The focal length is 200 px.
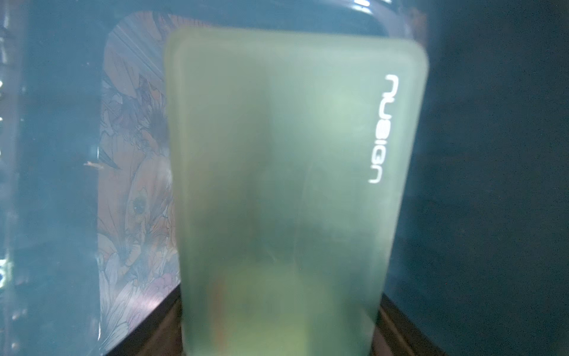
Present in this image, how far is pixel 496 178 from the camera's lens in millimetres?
76

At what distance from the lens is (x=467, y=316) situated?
8.2 cm

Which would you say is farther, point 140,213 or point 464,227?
point 140,213

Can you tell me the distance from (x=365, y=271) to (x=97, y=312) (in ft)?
0.472

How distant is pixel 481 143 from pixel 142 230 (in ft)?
0.541

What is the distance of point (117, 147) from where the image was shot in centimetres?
10.4

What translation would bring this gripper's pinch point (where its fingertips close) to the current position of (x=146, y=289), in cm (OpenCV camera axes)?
(-7.5, 1.1, 1.7)

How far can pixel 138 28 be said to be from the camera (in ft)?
0.325

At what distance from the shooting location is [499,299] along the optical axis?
0.073 meters

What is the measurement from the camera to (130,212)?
108 mm

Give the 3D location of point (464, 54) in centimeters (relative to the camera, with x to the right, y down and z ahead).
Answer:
(8.3, -4.9, 8.8)

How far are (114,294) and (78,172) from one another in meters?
0.065

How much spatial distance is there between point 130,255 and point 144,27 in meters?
0.112

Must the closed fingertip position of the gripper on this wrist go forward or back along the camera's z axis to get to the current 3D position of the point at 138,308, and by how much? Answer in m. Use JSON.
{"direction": "forward", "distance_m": 0.018}

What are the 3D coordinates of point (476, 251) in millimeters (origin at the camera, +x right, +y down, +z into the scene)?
(81, 30, 81)

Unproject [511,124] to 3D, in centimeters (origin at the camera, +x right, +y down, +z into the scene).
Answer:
(8.5, -1.6, 7.2)

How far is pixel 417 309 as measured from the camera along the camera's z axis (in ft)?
0.338

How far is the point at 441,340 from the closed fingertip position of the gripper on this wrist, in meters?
0.077

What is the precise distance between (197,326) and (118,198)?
0.079 metres

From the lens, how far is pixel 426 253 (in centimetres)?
10.1

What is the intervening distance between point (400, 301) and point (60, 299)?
0.615 feet

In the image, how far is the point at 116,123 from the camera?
0.103 metres

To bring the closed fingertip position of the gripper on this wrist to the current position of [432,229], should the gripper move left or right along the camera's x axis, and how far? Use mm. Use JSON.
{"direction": "right", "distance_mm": 76}

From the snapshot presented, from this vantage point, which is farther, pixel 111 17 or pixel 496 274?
pixel 111 17
